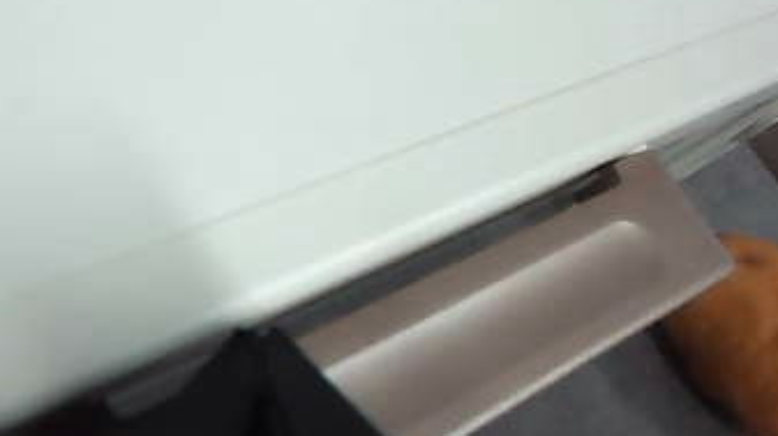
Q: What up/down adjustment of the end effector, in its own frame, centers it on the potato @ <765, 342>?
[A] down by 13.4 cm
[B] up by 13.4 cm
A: A
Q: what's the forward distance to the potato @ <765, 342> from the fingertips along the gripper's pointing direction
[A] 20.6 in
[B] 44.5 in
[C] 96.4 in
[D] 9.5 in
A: D
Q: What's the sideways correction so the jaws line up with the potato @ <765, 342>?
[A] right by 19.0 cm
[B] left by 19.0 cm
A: A
